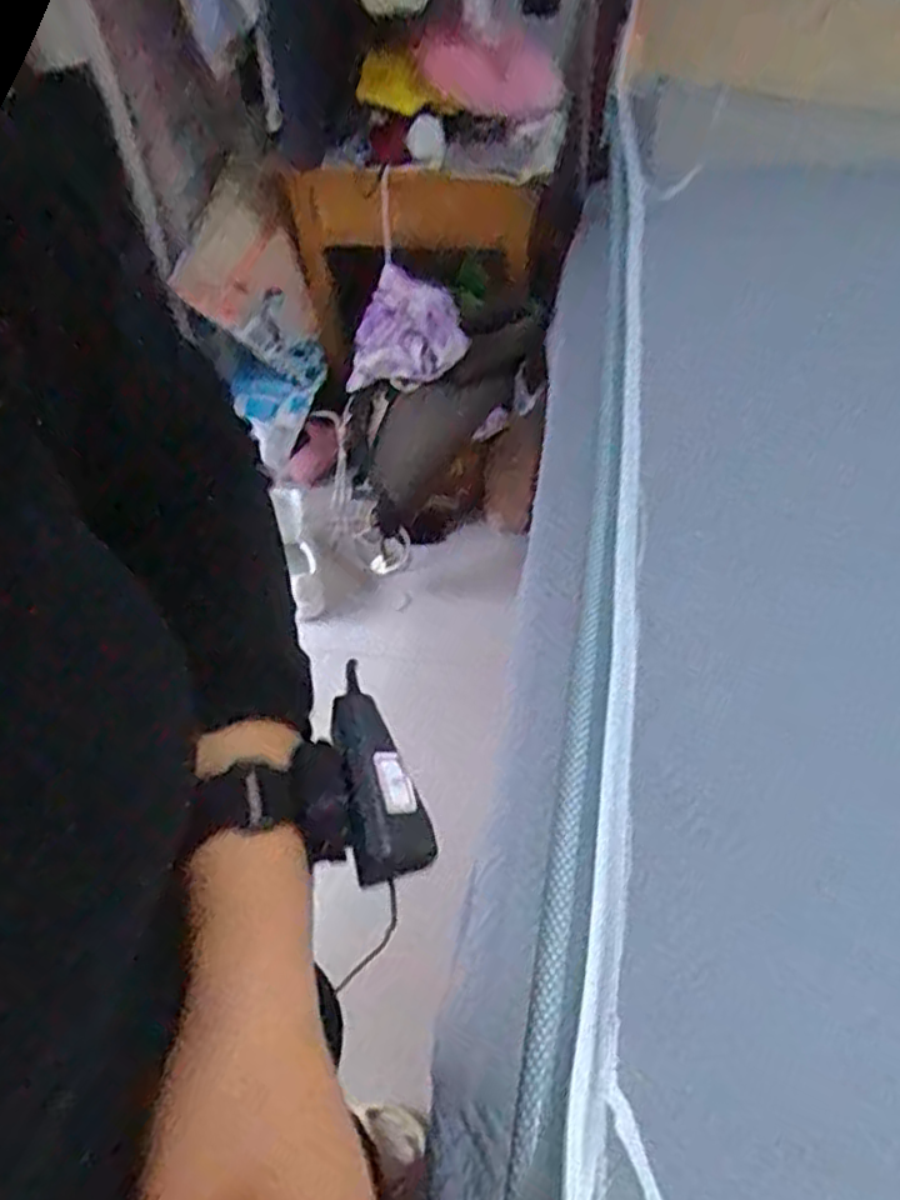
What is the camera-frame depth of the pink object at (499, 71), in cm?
151.4
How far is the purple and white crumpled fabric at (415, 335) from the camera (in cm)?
172.5
